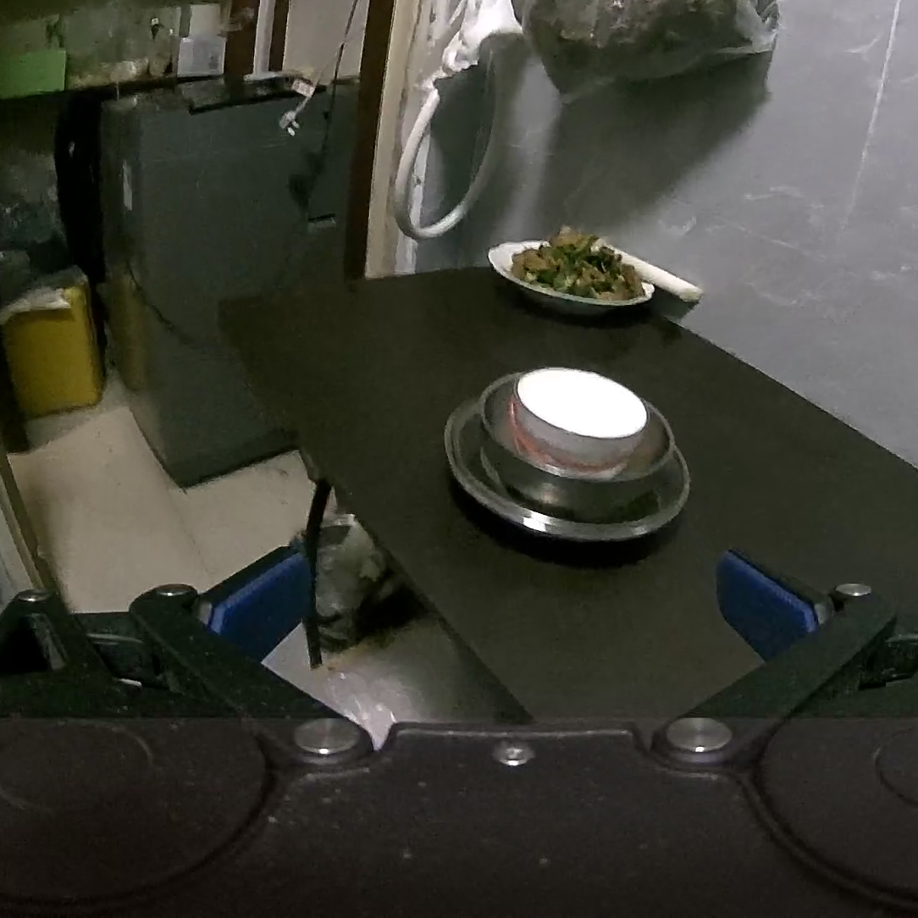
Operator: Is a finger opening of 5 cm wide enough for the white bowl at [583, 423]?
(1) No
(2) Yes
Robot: (1)
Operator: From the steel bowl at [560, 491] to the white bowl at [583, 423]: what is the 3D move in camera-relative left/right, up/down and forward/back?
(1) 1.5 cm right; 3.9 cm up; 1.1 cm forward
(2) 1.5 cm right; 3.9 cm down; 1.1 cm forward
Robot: (1)
